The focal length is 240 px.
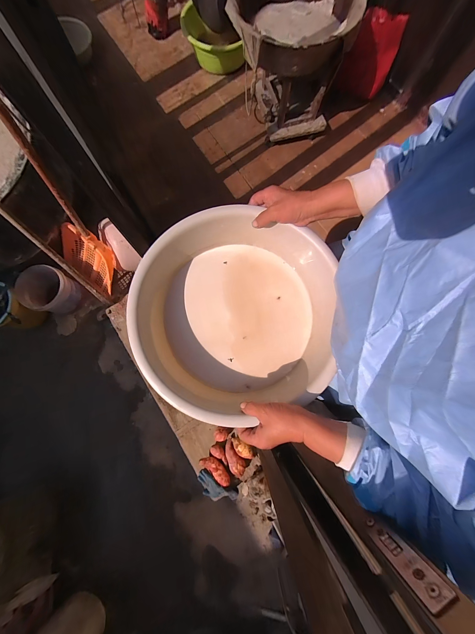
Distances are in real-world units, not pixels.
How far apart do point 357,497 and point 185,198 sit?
1510mm

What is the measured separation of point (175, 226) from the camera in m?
0.415

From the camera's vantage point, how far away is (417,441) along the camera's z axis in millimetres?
203

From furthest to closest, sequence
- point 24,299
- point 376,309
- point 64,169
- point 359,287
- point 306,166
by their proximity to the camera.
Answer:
point 306,166 > point 24,299 > point 64,169 > point 359,287 > point 376,309

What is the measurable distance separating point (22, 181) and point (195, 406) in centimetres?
134.8

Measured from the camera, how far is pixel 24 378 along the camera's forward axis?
1562 mm

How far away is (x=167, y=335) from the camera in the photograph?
47.1 cm

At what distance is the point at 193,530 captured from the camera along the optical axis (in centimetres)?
131.7

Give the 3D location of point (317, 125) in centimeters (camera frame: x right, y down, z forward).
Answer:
(48.4, -115.9, 146.4)

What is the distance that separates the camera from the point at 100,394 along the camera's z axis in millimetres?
1474

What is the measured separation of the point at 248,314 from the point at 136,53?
231.7 cm

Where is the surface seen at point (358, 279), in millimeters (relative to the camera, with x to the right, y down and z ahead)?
(128, -40, 256)

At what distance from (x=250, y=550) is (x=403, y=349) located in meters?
1.649

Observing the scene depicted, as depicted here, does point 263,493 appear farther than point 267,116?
No

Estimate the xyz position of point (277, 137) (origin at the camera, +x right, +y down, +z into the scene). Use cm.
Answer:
(24.0, -106.9, 143.9)

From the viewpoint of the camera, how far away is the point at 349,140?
1564 millimetres

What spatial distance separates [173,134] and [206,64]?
0.558m

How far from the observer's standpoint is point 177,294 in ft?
1.633

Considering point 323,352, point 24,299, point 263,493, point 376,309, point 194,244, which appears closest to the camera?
point 376,309

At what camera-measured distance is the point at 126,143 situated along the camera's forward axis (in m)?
1.339

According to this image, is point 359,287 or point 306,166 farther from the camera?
point 306,166

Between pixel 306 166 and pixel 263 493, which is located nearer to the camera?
pixel 263 493

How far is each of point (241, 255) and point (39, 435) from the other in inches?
74.39
